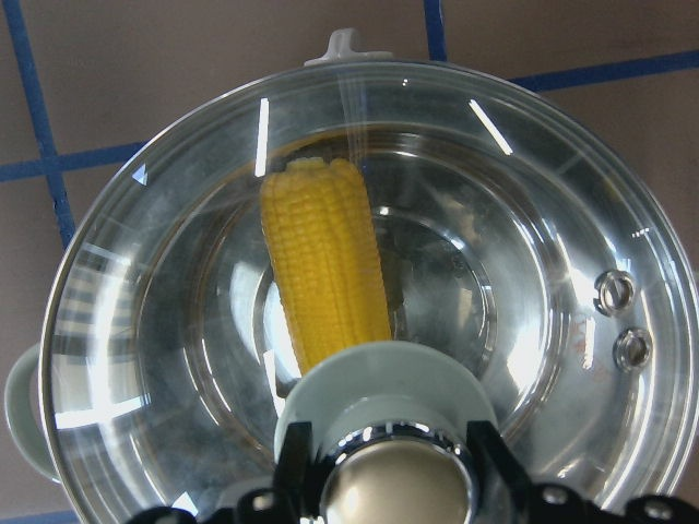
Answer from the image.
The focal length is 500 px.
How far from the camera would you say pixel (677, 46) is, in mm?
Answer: 291 mm from the camera.
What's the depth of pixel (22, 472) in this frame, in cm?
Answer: 34.8 cm from the camera.
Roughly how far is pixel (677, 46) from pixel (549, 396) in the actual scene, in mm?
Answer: ~217 mm
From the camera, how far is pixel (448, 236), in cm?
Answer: Approximately 27.4 cm.
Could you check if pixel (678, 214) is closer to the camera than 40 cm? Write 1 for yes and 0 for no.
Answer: 1
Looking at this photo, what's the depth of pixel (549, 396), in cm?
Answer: About 24.9 cm from the camera.
